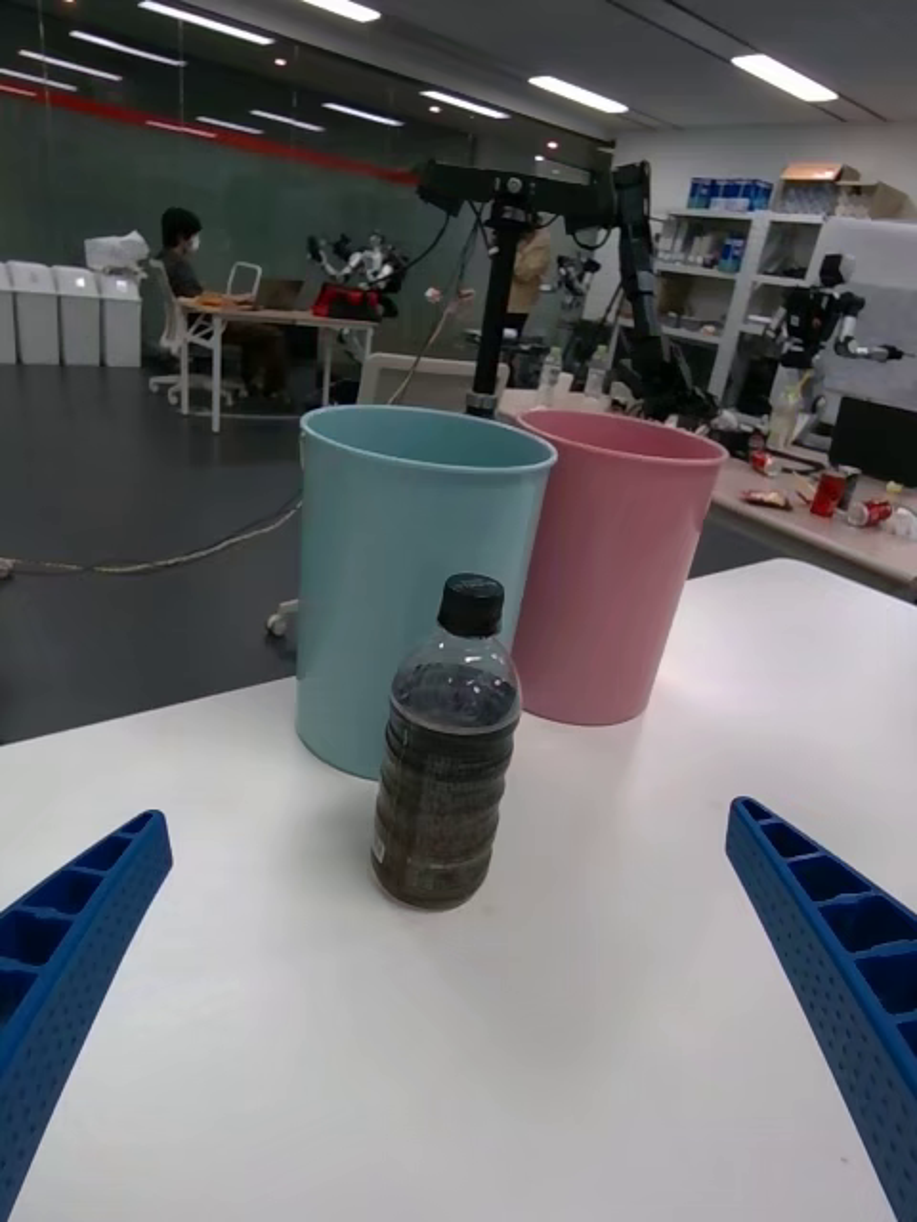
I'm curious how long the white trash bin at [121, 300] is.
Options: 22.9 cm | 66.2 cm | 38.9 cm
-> 66.2 cm
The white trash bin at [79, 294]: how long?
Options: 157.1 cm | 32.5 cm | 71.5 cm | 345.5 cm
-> 71.5 cm
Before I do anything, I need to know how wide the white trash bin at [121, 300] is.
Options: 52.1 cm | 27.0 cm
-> 27.0 cm
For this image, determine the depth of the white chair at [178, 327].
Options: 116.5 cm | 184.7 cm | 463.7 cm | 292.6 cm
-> 463.7 cm
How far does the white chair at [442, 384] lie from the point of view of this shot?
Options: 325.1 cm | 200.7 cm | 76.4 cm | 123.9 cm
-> 200.7 cm
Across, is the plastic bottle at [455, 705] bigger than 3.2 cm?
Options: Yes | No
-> Yes
